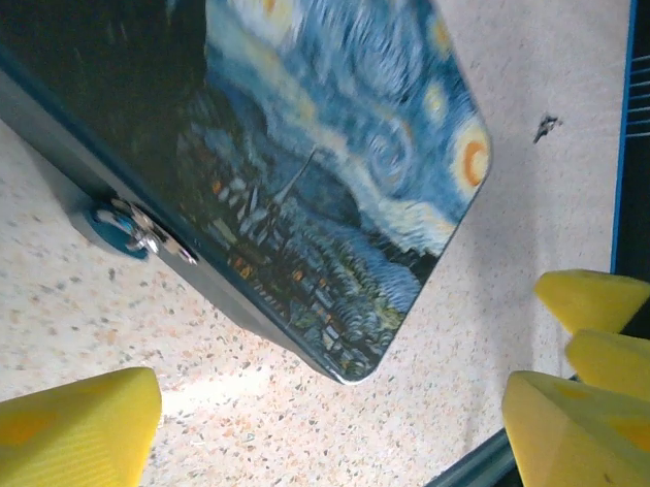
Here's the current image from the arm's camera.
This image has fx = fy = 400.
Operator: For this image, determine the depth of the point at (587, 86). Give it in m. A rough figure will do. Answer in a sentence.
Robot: The point at (587, 86) appears at a camera distance of 0.46 metres.
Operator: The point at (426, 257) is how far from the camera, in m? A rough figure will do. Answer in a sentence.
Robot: Along the camera's viewing axis, the point at (426, 257) is 0.16 metres out.
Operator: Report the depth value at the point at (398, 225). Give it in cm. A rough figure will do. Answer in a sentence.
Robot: The point at (398, 225) is at a depth of 15 centimetres.
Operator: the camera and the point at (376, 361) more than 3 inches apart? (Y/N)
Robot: Y
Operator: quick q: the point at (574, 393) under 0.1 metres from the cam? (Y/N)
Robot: Y
